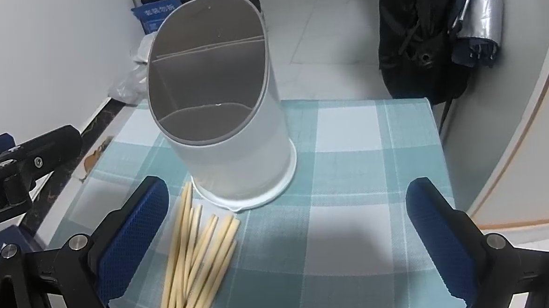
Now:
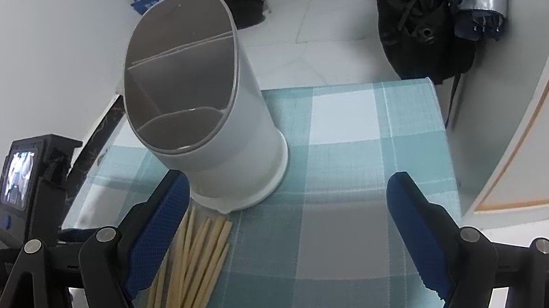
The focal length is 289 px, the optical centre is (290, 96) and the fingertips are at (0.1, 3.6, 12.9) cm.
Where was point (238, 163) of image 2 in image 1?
[254, 162]
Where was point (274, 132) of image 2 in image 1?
[286, 137]
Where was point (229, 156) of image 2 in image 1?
[247, 153]
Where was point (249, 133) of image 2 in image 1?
[269, 133]
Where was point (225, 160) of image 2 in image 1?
[242, 157]
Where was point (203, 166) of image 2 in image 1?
[220, 161]
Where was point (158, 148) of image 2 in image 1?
[181, 139]
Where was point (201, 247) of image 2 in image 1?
[208, 243]
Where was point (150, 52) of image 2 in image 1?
[176, 47]
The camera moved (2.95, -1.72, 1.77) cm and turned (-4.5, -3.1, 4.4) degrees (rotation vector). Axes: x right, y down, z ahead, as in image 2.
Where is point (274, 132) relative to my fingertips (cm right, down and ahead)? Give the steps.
Match in image 1: (286, 137)
Lens distortion: small
Without the rotation = (286, 137) rotated by (4.5, 3.1, -4.4) degrees = (304, 114)
Parallax in x = 304 − 274 = 30 px
Pixels from centre = 304 − 290 = 14 px
Depth = (focal length × move right − pixels from centre × move ahead) ÷ parallax = (289 × 2.95 − 14 × 1.77) ÷ 30 = (852.55 − 24.78) ÷ 30 = 827.77 ÷ 30 = 27.6 cm
Right of the camera = (x − centre x) × depth ÷ focal length = (274 − 290) × 27.6 ÷ 289 = -1.5 cm
Down from the camera = (y − centre y) × depth ÷ focal length = (132 − 96) × 27.6 ÷ 289 = 3.4 cm
Offset = (right, down, depth) − fingertips = (-1.5, 3.4, 27.6) − (0.1, 3.6, 12.9) = (-1.6, -0.2, 14.7) cm
Between the fingers? no
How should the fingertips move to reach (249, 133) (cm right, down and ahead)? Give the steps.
Match in image 1: (269, 133)
Lens distortion: small
Without the rotation = (269, 133) rotated by (4.5, 3.1, -4.4) degrees = (287, 111)
Parallax in x = 287 − 249 = 38 px
Pixels from centre = 287 − 290 = -3 px
Depth = (focal length × move right − pixels from centre × move ahead) ÷ parallax = (289 × 2.95 − (-3) × 1.77) ÷ 38 = (852.55 − (-5.31)) ÷ 38 = 857.86 ÷ 38 = 22.6 cm
Right of the camera = (x − centre x) × depth ÷ focal length = (249 − 290) × 22.6 ÷ 289 = -3.2 cm
Down from the camera = (y − centre y) × depth ÷ focal length = (133 − 96) × 22.6 ÷ 289 = 2.9 cm
Offset = (right, down, depth) − fingertips = (-3.2, 2.9, 22.6) − (0.1, 3.6, 12.9) = (-3.3, -0.7, 9.7) cm
Between the fingers? no
